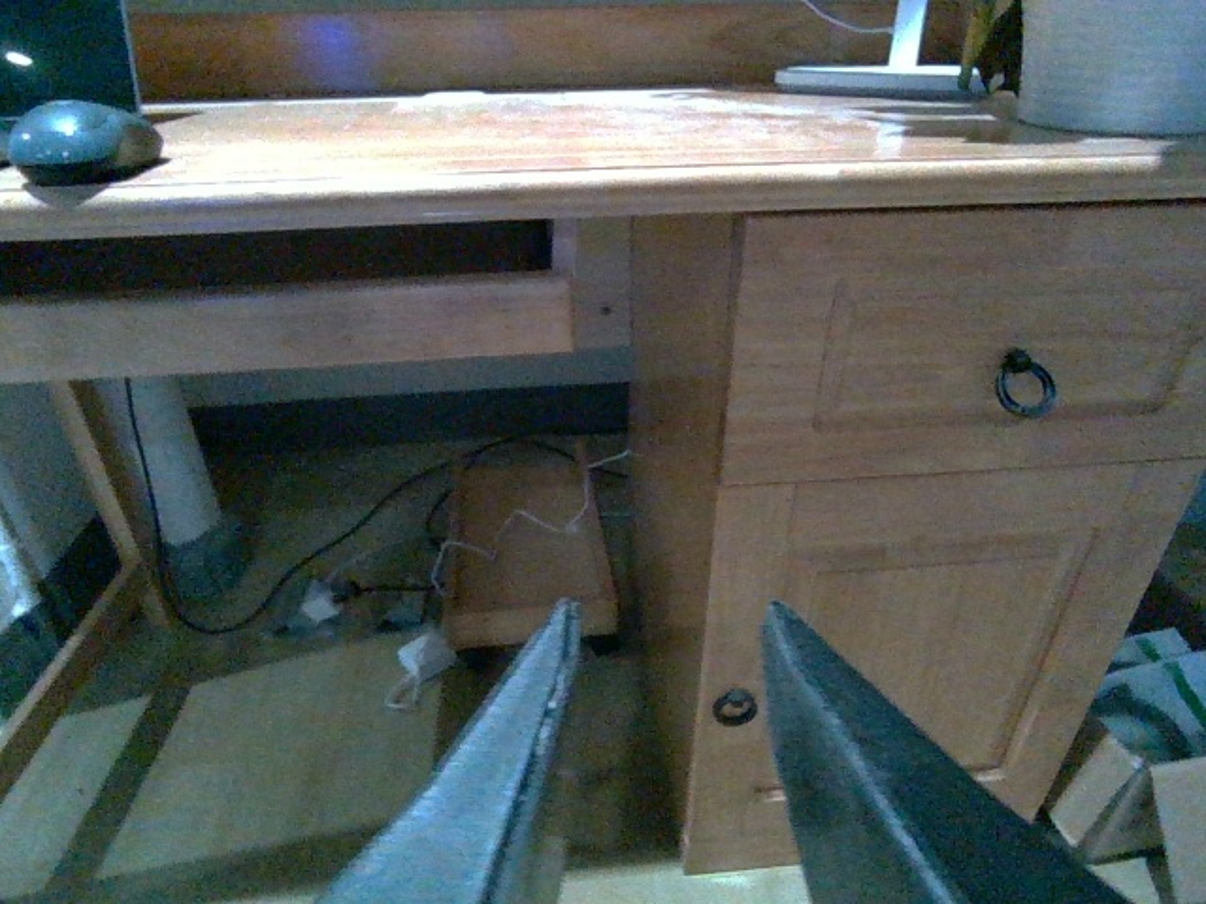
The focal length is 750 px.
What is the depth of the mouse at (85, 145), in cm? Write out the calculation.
Actual span ≈ 4.4 cm
Endpoints: (85, 102), (85, 183)
Apparent span = 183 - 102 = 81 px
Distance = focal length * actual span / apparent span = 750 * 4.4 / 81 = 40.7 cm
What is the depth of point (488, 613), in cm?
104.6
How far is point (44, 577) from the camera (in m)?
1.026
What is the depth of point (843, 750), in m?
0.073
